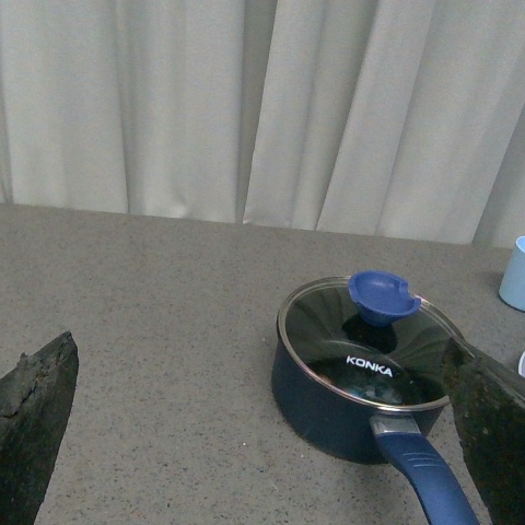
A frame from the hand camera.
### how much left or right till im lined up with the pot @ (348,399)
9.2 centimetres right.

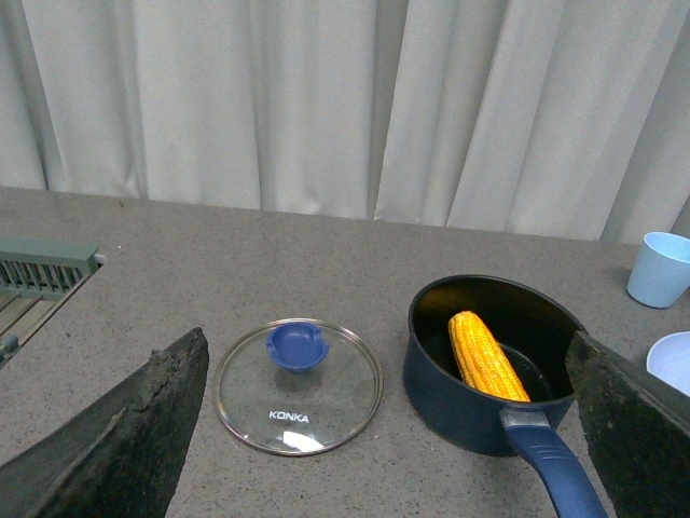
### how much left or right till im lined up with the pot @ (453,405)
8.1 centimetres right.

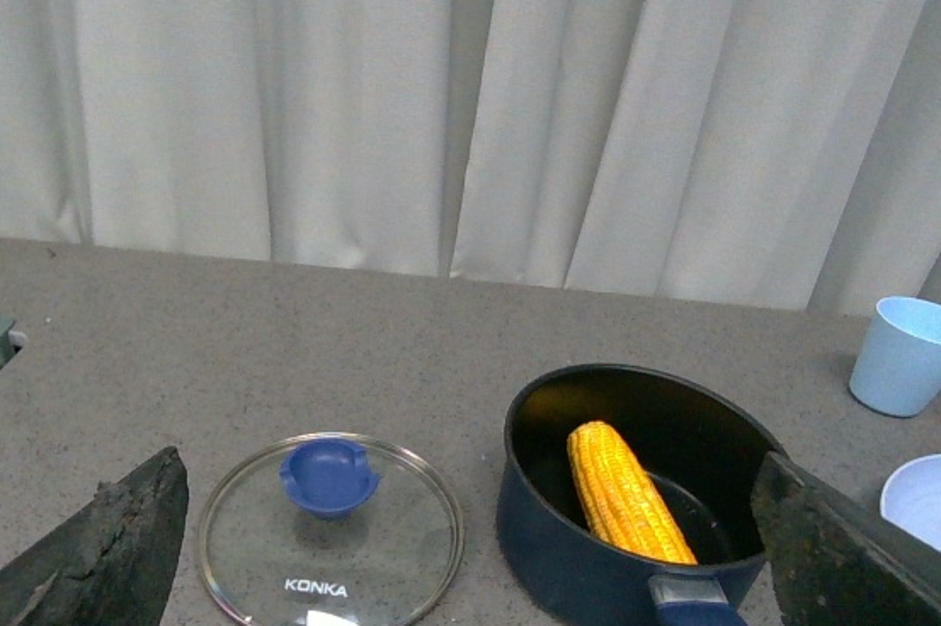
### how much left or right till im lined up with the lid @ (330,540)
5.5 centimetres left.

